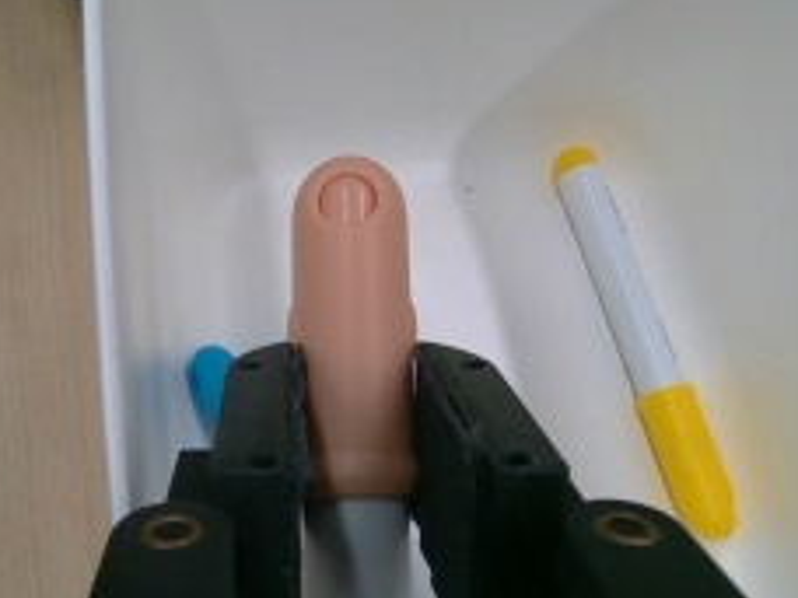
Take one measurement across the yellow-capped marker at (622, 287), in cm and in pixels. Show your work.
Physical span ~ 13.1 cm
Opposite edges: (570, 152), (718, 538)
Span in pixels = sqrt((718 - 570)**2 + (538 - 152)**2) = 413 px
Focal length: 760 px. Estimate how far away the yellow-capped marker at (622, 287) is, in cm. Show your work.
Depth = focal length * physical span / span in pixels = 760 * 13.1 / 413 = 24.1 cm
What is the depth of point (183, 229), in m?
0.228
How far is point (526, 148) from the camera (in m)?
0.259
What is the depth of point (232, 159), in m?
0.240
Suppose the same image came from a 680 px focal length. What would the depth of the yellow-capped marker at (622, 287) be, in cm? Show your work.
Depth = focal length * physical span / span in pixels = 680 * 13.1 / 413 = 21.6 cm
